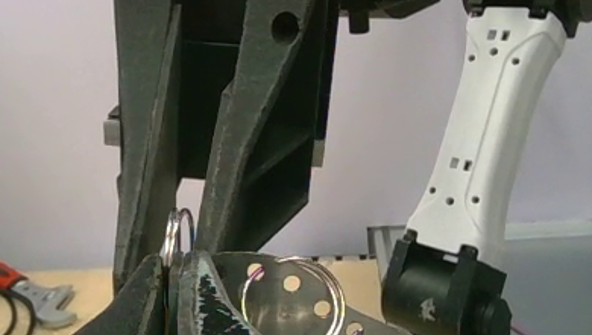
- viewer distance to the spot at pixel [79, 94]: 31 inches
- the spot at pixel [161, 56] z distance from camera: 7 inches
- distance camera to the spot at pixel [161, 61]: 7 inches
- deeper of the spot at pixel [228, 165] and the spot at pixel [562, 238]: The spot at pixel [562, 238]
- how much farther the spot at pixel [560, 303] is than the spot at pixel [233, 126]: 20 inches
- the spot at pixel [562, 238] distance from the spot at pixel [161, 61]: 28 inches
